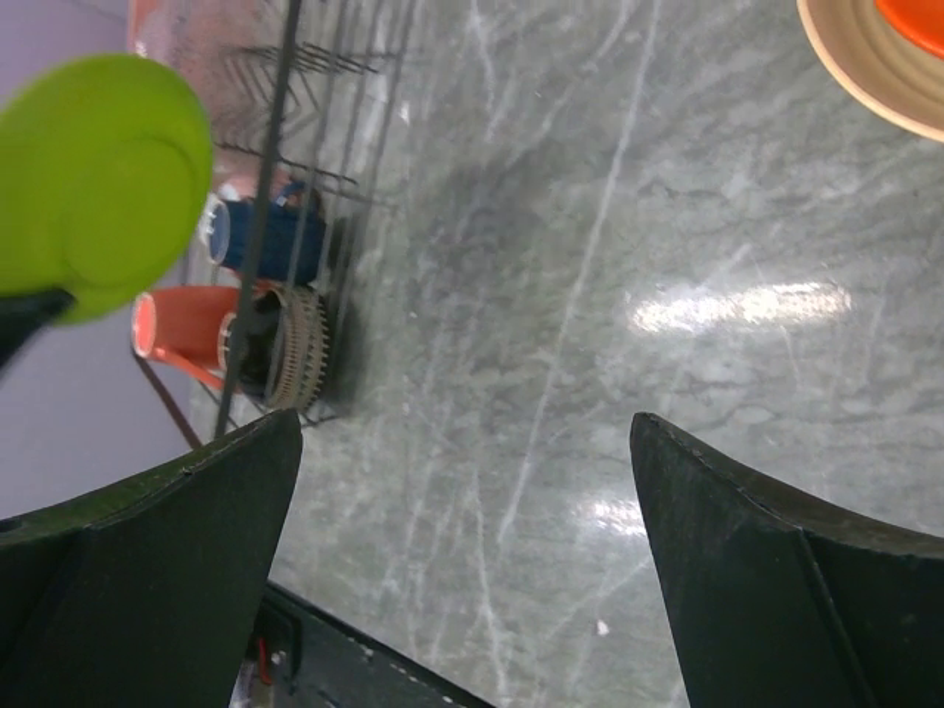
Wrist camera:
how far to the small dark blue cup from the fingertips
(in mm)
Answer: ~356 mm
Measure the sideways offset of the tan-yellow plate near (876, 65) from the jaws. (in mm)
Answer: Right: 147 mm
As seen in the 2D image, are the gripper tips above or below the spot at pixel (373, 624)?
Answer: Above
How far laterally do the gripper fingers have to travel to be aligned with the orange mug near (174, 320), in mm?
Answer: Left: 262 mm
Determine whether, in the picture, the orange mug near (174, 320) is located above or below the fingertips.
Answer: Above
